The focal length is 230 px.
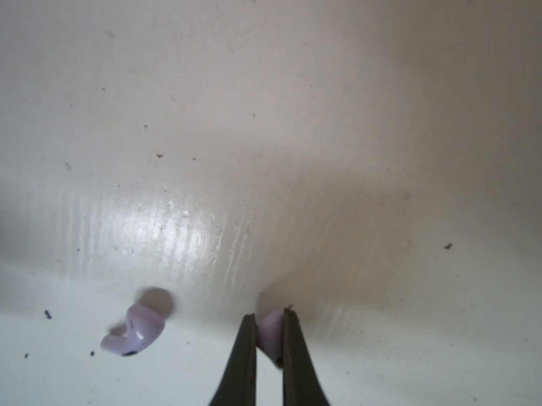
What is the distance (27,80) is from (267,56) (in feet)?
0.269

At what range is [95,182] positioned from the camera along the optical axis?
0.085 m

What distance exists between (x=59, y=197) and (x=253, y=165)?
0.247 feet

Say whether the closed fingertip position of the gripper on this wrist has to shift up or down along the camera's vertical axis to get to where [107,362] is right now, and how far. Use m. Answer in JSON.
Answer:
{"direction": "down", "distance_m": 0.022}

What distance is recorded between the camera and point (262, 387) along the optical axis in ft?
0.381

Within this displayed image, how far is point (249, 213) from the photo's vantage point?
0.301ft

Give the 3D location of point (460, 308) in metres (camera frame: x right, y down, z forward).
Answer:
(0.087, 0.045, 0.107)

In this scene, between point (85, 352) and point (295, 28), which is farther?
point (85, 352)

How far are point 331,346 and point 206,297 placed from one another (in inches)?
2.50

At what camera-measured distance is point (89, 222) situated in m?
0.089

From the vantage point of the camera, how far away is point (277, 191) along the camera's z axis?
0.090 m

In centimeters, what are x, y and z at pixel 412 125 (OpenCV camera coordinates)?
(5.3, -2.8, 8.5)

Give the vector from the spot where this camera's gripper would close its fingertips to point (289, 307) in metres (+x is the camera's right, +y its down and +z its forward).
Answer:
(0.011, -0.004, 0.009)

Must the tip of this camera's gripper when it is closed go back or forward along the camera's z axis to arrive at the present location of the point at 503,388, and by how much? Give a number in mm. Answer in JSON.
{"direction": "forward", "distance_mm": 24}

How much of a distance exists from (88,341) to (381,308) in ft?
0.440

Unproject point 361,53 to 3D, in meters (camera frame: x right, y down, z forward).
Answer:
(0.032, -0.049, 0.079)

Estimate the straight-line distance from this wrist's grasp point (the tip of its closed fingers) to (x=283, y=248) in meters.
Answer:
0.031

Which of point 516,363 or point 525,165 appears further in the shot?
point 516,363

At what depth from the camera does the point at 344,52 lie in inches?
3.08

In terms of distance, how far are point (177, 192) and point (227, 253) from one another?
0.031 meters

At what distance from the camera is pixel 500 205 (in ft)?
0.311

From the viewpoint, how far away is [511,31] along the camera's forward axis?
7.9 centimetres

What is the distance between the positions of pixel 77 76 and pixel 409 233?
136 millimetres

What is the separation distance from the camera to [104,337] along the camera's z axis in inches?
3.96

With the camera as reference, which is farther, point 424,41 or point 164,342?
point 164,342
